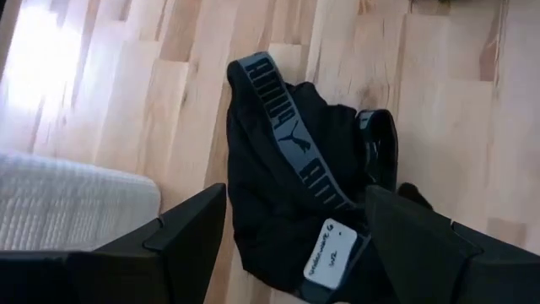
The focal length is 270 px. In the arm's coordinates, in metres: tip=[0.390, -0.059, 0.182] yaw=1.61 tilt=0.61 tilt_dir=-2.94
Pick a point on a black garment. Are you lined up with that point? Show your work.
Black garment: at (294, 203)
Spot straight below the gripper: (300, 214)
Gap right in the picture ≈ -0.006 m
Gap up in the picture ≈ 0.010 m
Picture right, in the arm's axes = (cos(yaw), sin(yaw)) = (cos(1.61), sin(1.61)) = (-0.039, 0.999)
Picture up, in the arm's axes = (-sin(yaw), cos(yaw)) = (-0.999, -0.039)
Move = gap right · picture right + gap up · picture up = -0.006 · (-0.039, 0.999) + 0.010 · (-0.999, -0.039) = (-0.010, -0.006) m
Target = tip + move = (0.390, -0.059) + (-0.010, -0.006) = (0.380, -0.065) m
Distance to move = √((-0.010)² + (-0.006)²) = 0.012 m
Lined up (within 0.02 m)? 0.012 < 0.02, so yes
